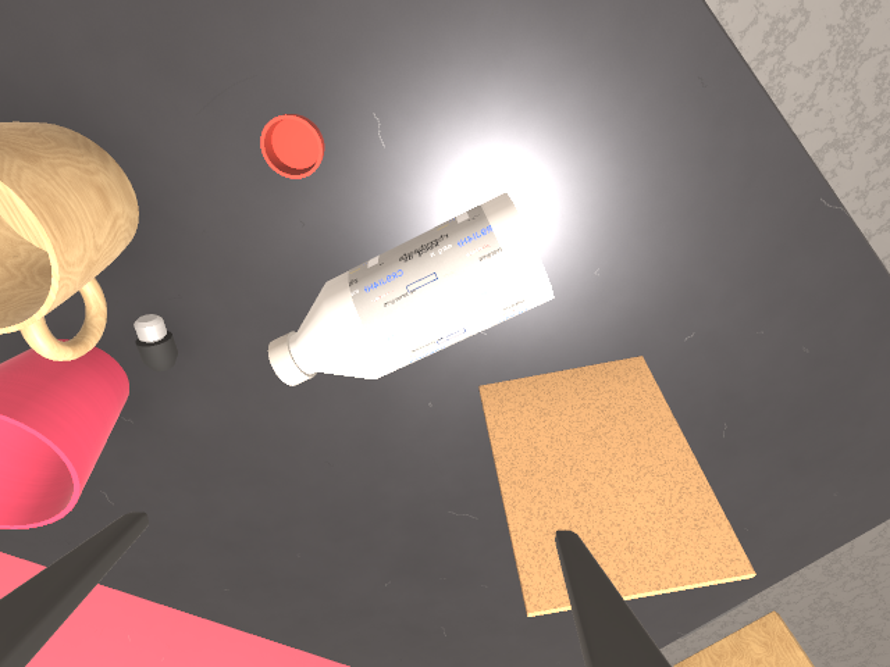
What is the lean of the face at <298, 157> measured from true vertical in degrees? 90
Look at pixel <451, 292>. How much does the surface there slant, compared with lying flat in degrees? 16
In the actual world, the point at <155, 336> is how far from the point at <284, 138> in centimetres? 14.4
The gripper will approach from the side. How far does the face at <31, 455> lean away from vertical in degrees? 9
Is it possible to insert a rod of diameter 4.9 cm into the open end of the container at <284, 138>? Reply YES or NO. NO.
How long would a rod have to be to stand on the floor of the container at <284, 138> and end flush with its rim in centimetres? 1.3
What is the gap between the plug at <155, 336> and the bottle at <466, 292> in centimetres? 6.8
